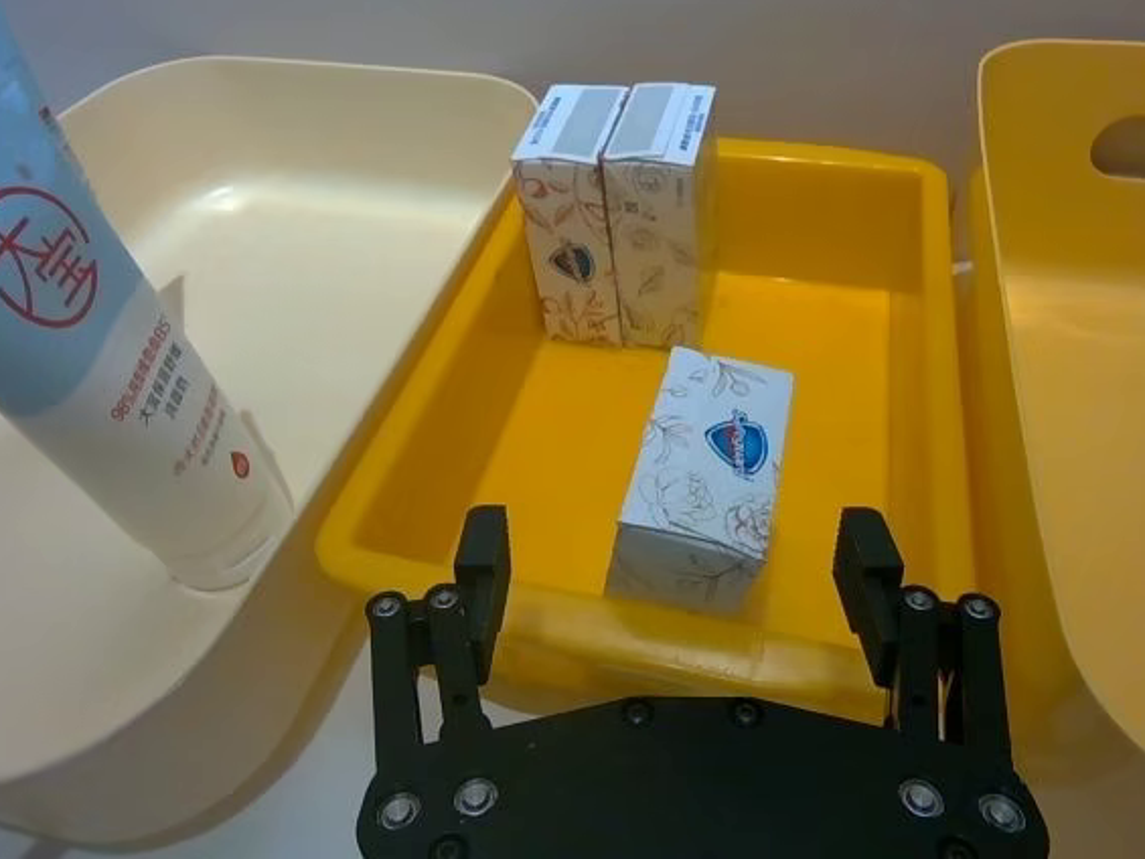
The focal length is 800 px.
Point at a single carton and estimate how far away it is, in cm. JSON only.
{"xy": [708, 473], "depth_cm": 19.4}
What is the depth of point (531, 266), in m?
0.340
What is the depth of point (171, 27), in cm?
42.7
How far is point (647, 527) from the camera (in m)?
0.183
